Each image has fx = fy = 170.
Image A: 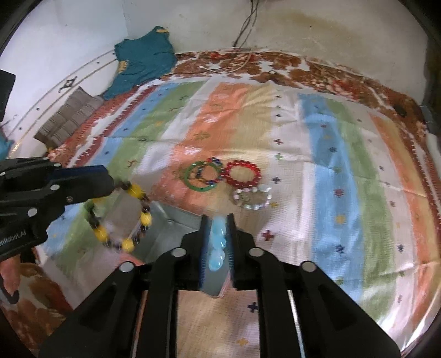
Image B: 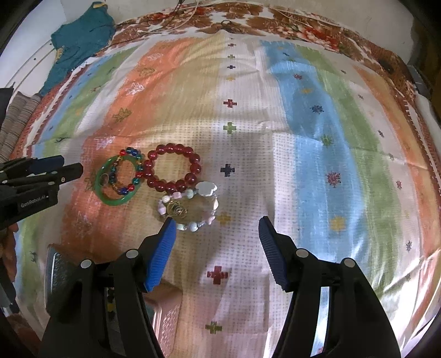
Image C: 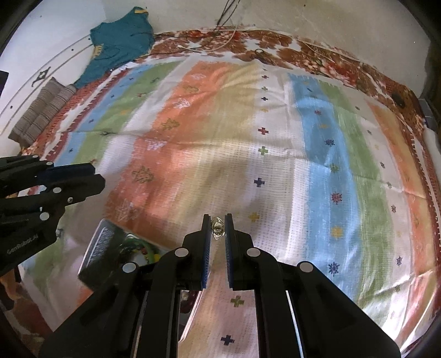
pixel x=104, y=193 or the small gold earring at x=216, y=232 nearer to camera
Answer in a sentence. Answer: When pixel x=104, y=193 and the small gold earring at x=216, y=232 are compared by distance to the camera, the closer is the small gold earring at x=216, y=232.
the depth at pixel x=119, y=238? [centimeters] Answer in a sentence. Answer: Relative to the camera, pixel x=119, y=238 sits at a depth of 19.8 centimetres.
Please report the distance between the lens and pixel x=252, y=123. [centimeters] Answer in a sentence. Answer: Seen from the camera, pixel x=252, y=123 lies at a depth of 31.7 centimetres.
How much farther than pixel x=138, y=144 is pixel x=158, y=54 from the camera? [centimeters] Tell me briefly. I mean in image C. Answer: Relative to pixel x=138, y=144, pixel x=158, y=54 is further back by 28.4 centimetres.
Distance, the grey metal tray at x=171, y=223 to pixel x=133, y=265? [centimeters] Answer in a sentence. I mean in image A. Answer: The grey metal tray at x=171, y=223 and pixel x=133, y=265 are 21.9 centimetres apart.
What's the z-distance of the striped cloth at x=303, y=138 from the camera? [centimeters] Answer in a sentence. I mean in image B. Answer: Relative to the camera, the striped cloth at x=303, y=138 sits at a depth of 20.5 centimetres.
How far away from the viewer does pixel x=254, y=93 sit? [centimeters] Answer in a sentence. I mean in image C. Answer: By my estimate, pixel x=254, y=93 is 37.3 centimetres from the camera.
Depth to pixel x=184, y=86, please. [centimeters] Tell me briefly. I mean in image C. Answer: Pixel x=184, y=86 sits 39.8 centimetres from the camera.
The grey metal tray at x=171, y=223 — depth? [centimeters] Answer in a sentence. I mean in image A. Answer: The range from the camera to the grey metal tray at x=171, y=223 is 27.6 centimetres.
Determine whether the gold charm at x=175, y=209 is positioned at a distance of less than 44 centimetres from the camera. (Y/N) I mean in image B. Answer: Y
